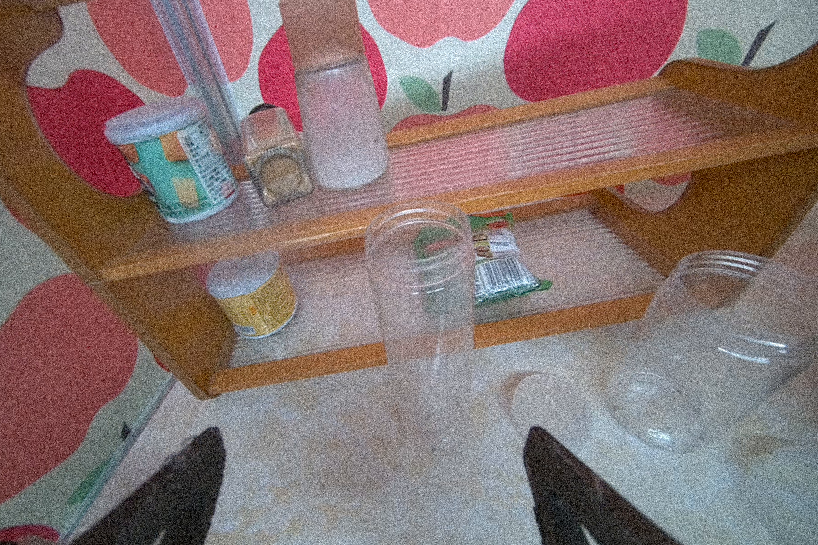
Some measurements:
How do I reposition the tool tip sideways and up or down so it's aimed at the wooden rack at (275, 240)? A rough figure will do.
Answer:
left: 6 cm, up: 1 cm
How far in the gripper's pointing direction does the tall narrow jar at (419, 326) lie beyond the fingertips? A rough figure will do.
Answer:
6 cm
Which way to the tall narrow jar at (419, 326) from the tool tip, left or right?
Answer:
right
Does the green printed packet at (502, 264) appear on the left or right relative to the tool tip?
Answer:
right
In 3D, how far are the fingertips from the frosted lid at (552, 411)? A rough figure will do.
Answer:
21 cm
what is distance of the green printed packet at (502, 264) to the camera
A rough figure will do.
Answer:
30 cm
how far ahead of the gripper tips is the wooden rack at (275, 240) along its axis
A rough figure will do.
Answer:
12 cm
